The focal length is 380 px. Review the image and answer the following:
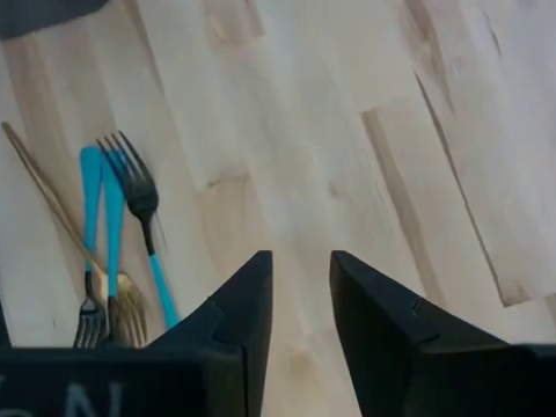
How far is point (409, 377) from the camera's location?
0.06 metres

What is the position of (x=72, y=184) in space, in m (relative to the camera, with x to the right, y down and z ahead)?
(-0.164, -0.019, 0.297)

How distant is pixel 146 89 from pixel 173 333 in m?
0.27

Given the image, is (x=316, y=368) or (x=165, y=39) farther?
(x=165, y=39)

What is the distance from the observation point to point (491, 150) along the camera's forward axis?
252 mm

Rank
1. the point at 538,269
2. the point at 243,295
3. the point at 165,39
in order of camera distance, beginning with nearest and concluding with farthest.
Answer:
the point at 243,295 → the point at 538,269 → the point at 165,39

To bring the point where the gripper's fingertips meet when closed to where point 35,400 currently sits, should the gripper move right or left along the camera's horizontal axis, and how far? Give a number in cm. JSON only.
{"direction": "left", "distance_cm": 3.2}

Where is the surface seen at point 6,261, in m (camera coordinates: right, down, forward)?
(-0.222, 0.043, 0.304)

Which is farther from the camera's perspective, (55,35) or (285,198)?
(55,35)

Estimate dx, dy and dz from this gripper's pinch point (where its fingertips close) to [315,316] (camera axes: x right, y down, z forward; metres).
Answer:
(0.017, 0.058, 0.156)

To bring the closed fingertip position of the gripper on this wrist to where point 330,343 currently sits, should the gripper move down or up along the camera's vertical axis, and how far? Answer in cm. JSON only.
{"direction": "down", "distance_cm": 7.6}

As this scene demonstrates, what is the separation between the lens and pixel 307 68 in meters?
0.27

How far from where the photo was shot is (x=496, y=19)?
25.4 centimetres

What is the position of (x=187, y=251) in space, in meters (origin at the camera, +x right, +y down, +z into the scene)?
(-0.068, 0.032, 0.281)

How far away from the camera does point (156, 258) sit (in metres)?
0.28

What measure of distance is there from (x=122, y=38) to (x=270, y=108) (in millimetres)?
135

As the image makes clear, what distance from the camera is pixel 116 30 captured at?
296 mm

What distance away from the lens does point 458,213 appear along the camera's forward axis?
0.25m

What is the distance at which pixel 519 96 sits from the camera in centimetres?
25.0

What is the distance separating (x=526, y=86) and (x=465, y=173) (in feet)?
0.23

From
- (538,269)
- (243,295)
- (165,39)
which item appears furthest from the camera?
(165,39)

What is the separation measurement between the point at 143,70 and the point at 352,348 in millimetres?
275

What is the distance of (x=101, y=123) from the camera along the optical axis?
0.968 ft

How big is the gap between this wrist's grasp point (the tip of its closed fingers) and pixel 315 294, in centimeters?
16.3

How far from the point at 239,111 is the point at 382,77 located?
10.5 cm

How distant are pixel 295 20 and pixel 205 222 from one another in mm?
163

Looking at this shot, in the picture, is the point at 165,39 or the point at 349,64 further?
the point at 165,39
